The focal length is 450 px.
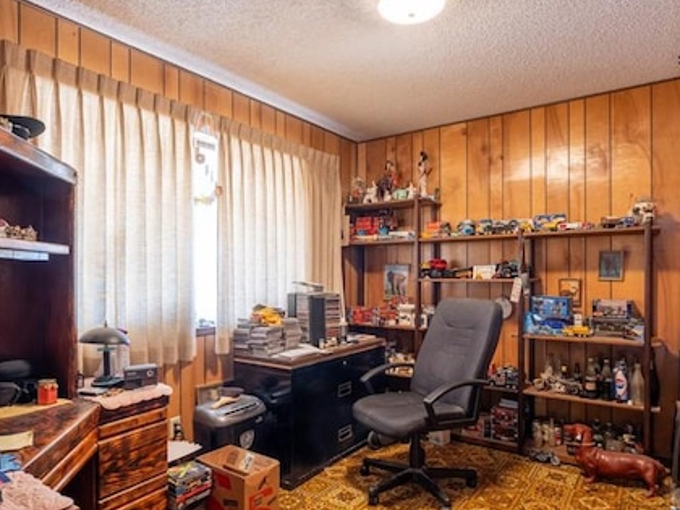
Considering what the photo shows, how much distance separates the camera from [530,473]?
2.78 metres

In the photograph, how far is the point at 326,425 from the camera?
2870mm

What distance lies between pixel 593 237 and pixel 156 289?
114 inches

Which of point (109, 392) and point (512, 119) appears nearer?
point (109, 392)

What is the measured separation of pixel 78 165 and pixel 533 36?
2400 mm

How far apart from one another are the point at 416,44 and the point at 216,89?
4.27ft

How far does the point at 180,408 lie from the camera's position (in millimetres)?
2623

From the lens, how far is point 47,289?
6.25ft

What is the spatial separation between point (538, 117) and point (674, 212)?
1.14 m

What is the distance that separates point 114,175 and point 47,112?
38cm

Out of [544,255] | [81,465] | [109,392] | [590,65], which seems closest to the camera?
[81,465]

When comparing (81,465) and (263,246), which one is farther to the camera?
(263,246)

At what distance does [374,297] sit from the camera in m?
4.19

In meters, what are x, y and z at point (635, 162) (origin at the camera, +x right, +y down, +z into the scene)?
(2.01, -0.62, 3.08)

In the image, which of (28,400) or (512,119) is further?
(512,119)

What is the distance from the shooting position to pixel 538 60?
2710 mm

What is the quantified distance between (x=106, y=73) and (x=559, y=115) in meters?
2.99

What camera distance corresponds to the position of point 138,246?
240 cm

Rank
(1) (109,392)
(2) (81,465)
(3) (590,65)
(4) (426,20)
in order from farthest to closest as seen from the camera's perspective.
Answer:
1. (3) (590,65)
2. (4) (426,20)
3. (1) (109,392)
4. (2) (81,465)

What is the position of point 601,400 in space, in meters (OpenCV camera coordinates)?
(1.68, 0.94, 2.85)

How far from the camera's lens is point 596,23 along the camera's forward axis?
7.57ft

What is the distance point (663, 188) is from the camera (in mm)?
2984

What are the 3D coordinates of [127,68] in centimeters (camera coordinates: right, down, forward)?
(-114, -100, 248)
